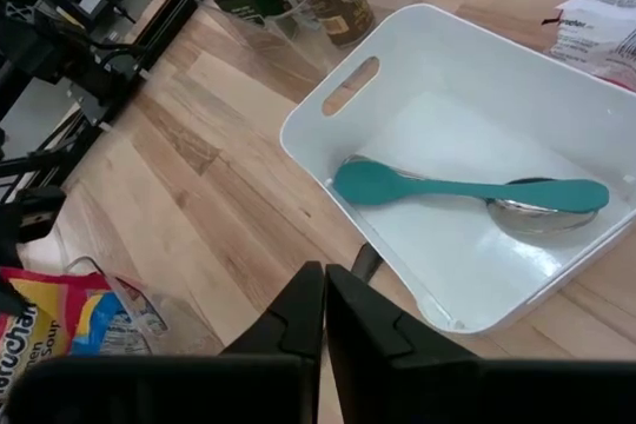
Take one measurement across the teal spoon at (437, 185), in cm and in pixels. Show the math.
True size ≈ 17.8 cm
Opposite edges: (333, 181), (608, 192)
Size in the image = √((608 − 333)² + (192 − 181)²) = 275 px
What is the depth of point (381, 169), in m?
0.31
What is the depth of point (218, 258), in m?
0.39
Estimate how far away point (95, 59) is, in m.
0.61
